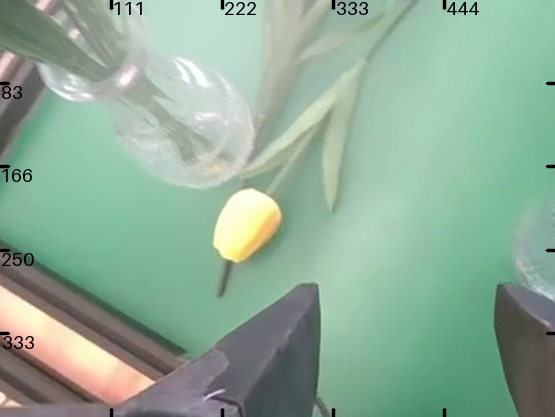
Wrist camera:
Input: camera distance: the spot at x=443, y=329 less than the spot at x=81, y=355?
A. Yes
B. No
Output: A.
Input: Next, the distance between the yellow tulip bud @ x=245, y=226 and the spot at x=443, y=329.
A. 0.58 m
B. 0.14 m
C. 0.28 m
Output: B.
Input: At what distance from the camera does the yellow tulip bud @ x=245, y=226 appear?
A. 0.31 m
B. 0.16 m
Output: A.
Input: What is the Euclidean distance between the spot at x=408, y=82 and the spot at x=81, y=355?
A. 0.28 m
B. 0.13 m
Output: A.
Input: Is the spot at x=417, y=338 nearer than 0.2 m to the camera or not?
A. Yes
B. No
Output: B.
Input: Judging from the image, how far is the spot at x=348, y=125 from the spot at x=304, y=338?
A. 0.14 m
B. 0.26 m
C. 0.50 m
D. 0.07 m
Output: B.
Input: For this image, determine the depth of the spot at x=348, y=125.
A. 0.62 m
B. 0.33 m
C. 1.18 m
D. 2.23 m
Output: B.
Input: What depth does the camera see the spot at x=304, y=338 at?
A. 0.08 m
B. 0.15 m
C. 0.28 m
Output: A.
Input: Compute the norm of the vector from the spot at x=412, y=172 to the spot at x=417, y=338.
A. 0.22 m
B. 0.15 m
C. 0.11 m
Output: C.
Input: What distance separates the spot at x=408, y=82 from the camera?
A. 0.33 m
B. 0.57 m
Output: A.
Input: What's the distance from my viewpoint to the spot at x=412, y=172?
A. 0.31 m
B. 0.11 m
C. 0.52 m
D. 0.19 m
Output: A.
